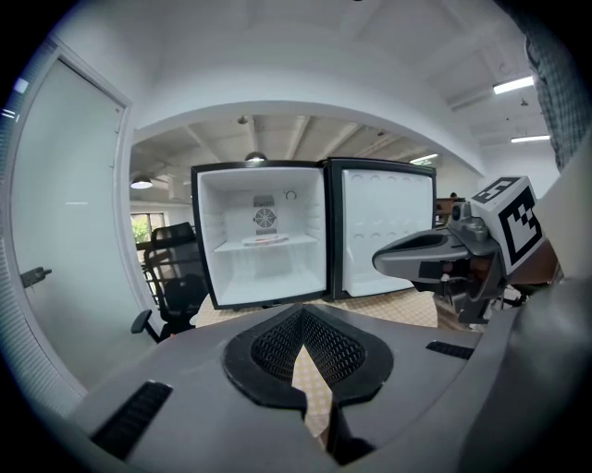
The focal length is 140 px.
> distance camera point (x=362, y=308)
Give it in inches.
Around 16.4 in
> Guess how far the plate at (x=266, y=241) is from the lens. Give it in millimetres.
Around 453 mm
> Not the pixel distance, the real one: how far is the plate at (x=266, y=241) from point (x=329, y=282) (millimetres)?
Around 263 mm
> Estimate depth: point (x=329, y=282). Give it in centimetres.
Around 48.1 cm
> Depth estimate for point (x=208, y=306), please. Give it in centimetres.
Around 47.2 cm
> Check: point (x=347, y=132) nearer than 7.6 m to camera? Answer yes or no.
Yes
